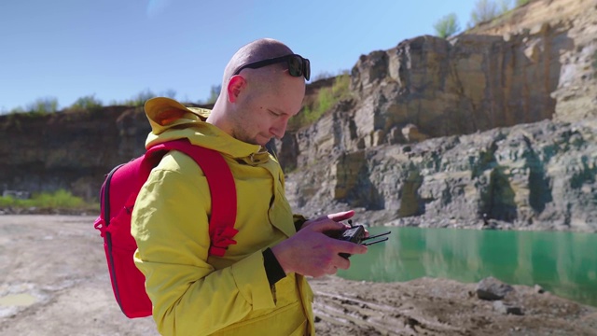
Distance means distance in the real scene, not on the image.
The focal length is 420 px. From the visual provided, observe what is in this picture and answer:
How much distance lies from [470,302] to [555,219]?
45.4ft

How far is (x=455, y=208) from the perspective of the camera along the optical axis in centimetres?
1925

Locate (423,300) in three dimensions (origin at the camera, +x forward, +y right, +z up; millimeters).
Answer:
(5203, 1547, -1627)

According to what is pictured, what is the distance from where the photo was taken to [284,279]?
1133 mm

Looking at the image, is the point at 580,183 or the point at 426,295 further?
the point at 580,183

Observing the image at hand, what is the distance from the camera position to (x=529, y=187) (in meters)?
17.8

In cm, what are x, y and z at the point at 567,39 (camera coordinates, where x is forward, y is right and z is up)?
(2570, 1639, 781)

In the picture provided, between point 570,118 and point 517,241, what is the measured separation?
14.1 metres

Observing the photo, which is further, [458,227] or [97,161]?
[97,161]

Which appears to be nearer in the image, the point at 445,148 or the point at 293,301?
the point at 293,301

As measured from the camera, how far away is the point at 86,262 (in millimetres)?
7234

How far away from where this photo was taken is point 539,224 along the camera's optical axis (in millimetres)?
16625

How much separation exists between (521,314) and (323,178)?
21.1m

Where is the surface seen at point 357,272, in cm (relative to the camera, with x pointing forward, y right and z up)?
(776, 109, -191)

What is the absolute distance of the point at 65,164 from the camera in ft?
129

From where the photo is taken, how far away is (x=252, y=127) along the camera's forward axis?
112 centimetres

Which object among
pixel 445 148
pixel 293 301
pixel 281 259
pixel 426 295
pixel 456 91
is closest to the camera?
pixel 281 259

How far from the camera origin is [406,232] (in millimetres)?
16156

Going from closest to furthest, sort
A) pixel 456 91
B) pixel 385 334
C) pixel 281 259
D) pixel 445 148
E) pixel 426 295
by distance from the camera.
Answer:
pixel 281 259 → pixel 385 334 → pixel 426 295 → pixel 445 148 → pixel 456 91

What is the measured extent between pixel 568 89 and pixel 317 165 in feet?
50.3

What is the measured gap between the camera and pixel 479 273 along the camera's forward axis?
780cm

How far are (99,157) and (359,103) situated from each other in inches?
992

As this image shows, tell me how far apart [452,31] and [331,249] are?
41.5 meters
